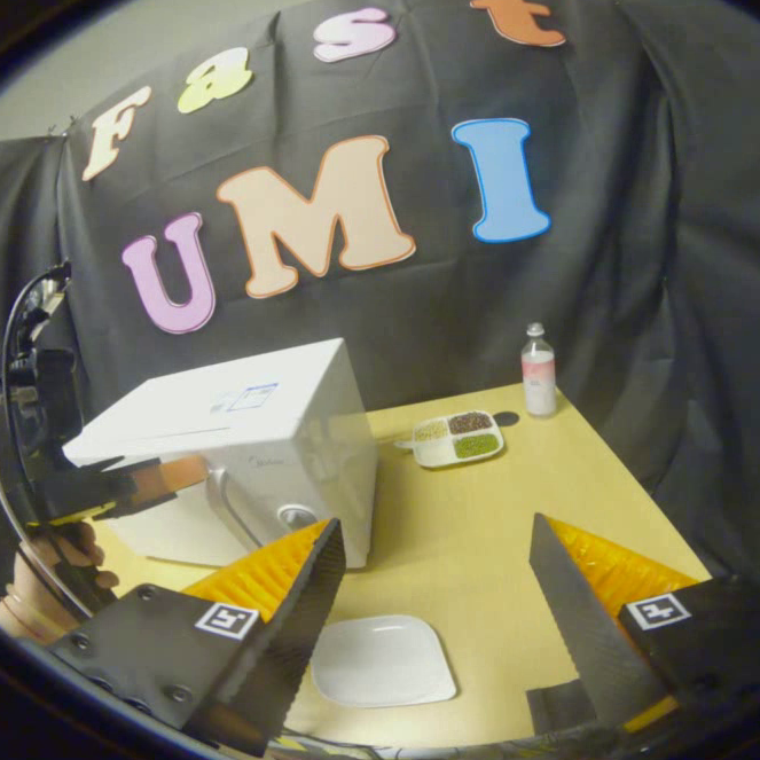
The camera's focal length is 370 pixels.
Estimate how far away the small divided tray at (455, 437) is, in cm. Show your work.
True size ≈ 16.6 cm
Opposite edges: (410, 448), (501, 431)
Apparent size = √((501 - 410)² + (448 - 431)²) = 93 px
Distance = focal length × true size / apparent size = 370 × 16.6 / 93 = 66.0 cm
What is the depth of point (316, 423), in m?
0.363
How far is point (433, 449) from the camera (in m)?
0.623
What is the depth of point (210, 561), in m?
0.389
